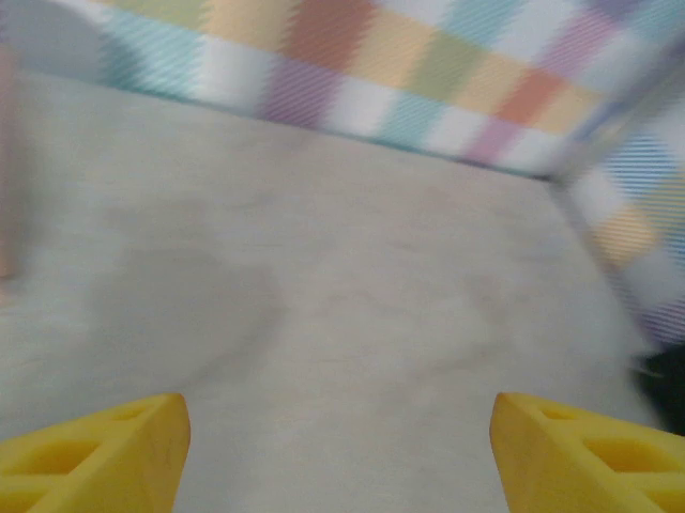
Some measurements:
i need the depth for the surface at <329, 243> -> ~18.0 in
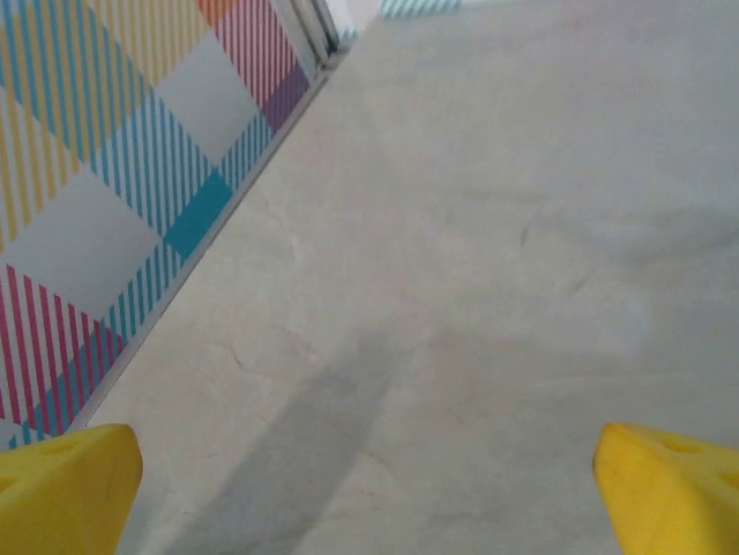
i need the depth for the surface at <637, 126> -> ~10.6 in
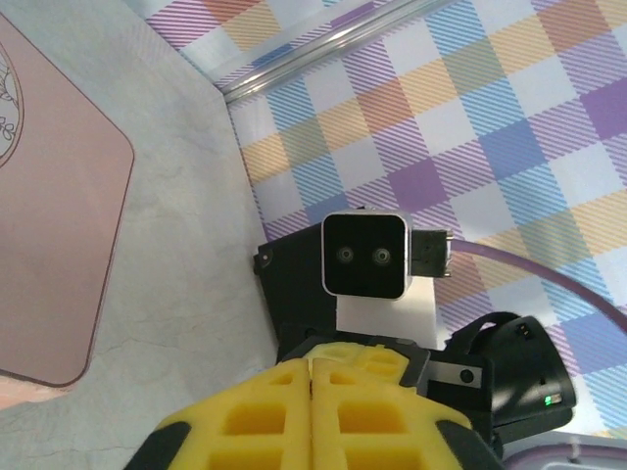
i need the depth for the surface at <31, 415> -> ~8.9 in
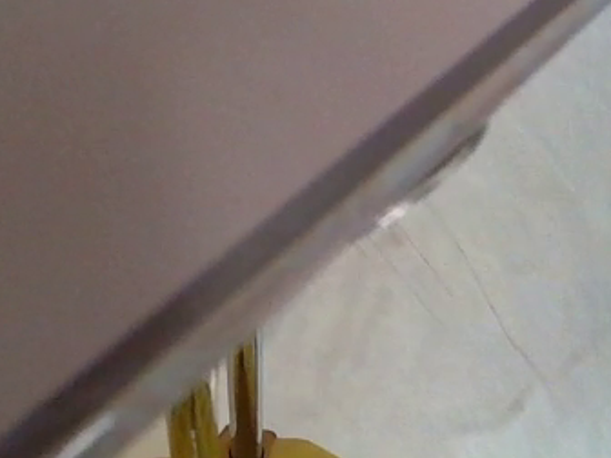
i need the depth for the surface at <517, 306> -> ~6.7 in
